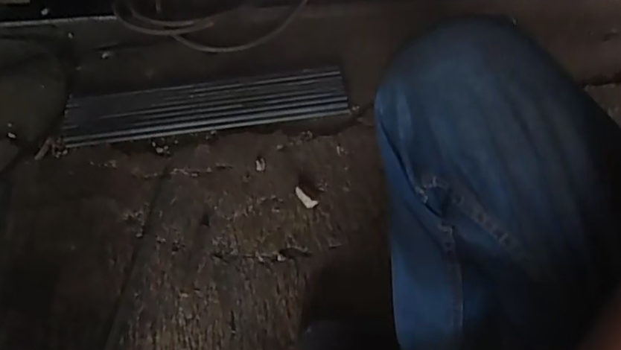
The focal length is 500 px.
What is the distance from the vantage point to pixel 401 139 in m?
0.355

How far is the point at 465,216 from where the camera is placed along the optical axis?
34.0 cm

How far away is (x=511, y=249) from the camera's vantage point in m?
0.327

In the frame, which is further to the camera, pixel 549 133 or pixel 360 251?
pixel 360 251

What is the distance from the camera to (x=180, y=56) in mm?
1089

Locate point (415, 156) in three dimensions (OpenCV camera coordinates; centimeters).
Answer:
(7.3, -1.3, 34.8)

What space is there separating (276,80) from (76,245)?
455 mm

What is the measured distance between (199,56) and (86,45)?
234 millimetres

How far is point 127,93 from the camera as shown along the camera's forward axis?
936mm

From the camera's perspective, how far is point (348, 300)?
0.722 meters

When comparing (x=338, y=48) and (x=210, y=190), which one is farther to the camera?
(x=338, y=48)

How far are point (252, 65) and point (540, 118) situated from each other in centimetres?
84.7

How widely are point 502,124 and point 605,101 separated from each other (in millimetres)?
771

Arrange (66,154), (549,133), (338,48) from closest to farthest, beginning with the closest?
(549,133) < (66,154) < (338,48)

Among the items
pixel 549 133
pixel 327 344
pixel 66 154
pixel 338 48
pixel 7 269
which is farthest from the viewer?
pixel 338 48

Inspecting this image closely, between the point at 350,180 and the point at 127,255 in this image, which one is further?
the point at 350,180

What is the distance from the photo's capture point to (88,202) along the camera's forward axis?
799 millimetres

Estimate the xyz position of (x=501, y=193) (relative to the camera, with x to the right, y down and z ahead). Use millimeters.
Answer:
(120, 11, 318)

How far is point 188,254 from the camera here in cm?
75.6

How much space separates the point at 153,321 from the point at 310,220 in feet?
0.886

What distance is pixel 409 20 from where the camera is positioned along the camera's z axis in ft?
3.767

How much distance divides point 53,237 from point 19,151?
19.9 cm

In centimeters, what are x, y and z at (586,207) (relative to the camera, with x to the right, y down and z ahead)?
(16.5, 1.9, 30.1)
